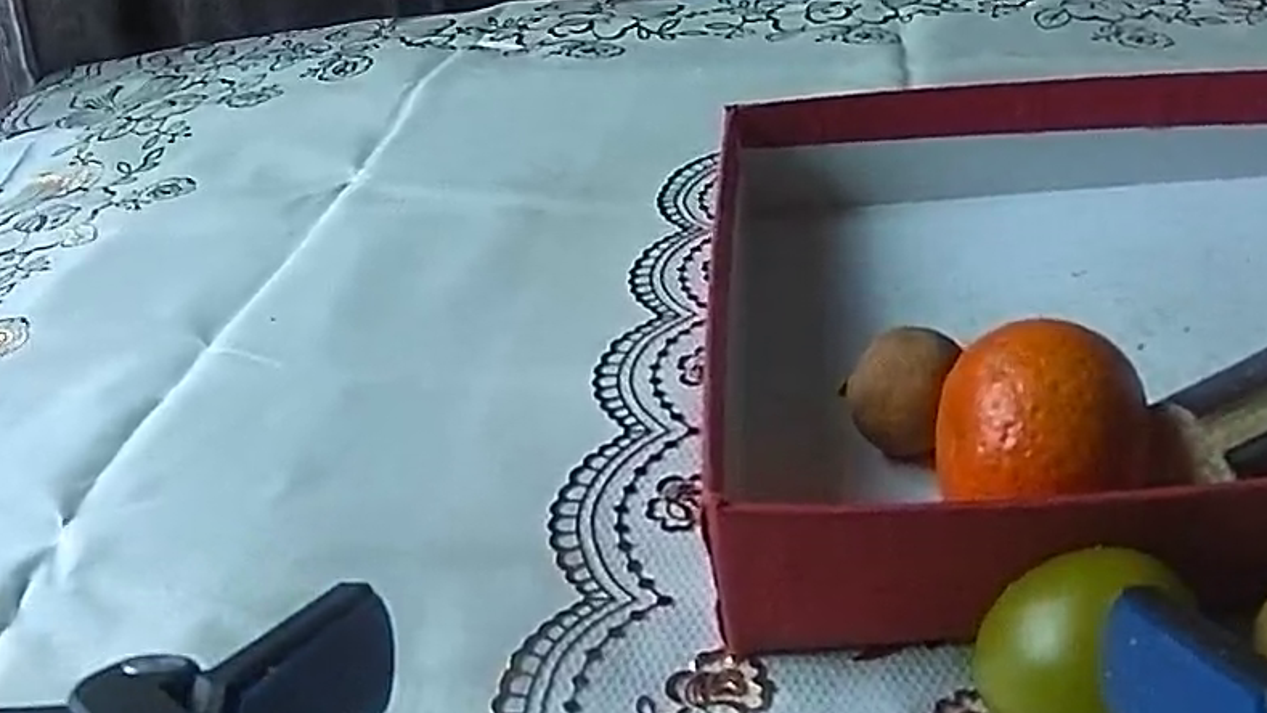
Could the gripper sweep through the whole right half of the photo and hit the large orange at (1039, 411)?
Yes.
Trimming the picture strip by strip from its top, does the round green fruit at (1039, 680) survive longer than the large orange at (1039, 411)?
Yes.
